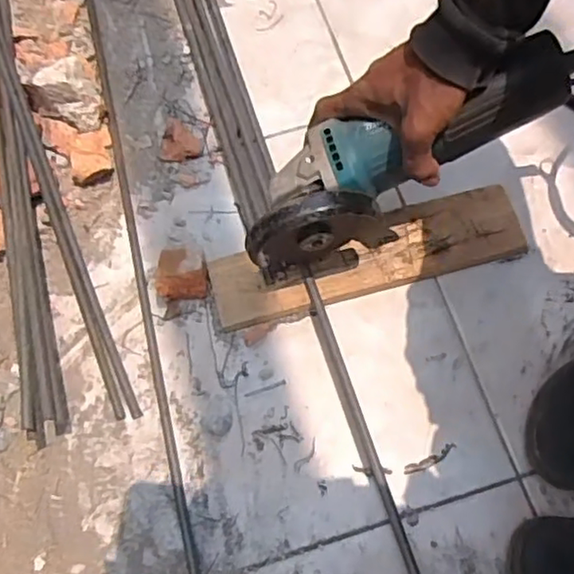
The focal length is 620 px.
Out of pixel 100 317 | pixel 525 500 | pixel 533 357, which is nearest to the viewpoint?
pixel 525 500

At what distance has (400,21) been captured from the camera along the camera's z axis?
701 mm

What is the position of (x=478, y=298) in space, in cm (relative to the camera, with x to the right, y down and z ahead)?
(17.4, 1.1, 55.3)

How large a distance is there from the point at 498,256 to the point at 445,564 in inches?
10.83

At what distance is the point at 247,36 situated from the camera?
28.20 inches

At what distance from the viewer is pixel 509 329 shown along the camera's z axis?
538mm

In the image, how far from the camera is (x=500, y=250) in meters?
0.562

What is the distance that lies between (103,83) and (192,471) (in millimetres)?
426

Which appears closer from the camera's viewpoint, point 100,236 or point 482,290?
point 482,290

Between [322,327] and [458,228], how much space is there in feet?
0.504

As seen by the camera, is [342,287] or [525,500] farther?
[342,287]

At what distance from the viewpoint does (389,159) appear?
0.481 meters

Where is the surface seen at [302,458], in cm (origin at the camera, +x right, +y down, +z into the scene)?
(1.3, 14.6, 51.1)

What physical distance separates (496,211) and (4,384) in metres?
0.473

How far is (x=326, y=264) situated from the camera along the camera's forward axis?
57.0cm

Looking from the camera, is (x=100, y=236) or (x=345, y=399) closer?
(x=345, y=399)

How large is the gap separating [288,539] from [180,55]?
0.516 metres

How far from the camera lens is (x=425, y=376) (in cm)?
52.8

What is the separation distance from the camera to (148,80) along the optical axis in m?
0.701

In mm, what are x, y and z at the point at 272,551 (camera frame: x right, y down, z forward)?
(-11, 213, 480)

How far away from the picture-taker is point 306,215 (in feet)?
1.532

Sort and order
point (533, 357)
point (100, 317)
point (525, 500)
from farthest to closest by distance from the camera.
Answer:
point (100, 317) > point (533, 357) > point (525, 500)

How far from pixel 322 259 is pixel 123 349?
0.197m
